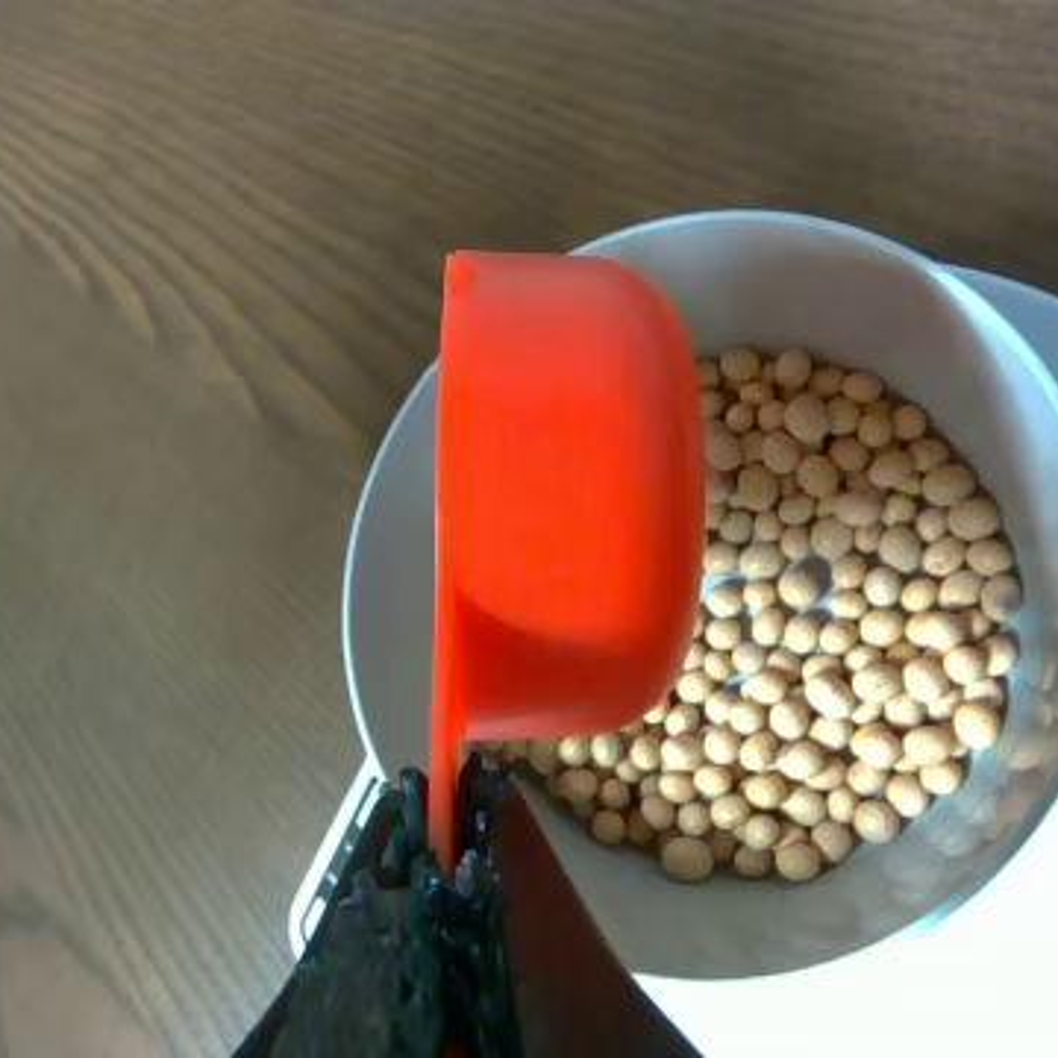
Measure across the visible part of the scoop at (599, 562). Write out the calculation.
True size ≈ 2.8 cm
Edges: (439, 558), (698, 566)
Size in the image = √((698 - 439)² + (566 - 558)²) = 259 px
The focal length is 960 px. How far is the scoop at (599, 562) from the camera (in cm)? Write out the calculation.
Depth = focal length · true size / size in the image = 960 · 2.8 / 259 = 10.4 cm
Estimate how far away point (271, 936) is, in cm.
28.1
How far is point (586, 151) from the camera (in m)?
0.276
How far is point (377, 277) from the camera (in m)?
0.313
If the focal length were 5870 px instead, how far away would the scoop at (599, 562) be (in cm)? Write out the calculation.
Depth = focal length · true size / size in the image = 5870 · 2.8 / 259 = 63.5 cm
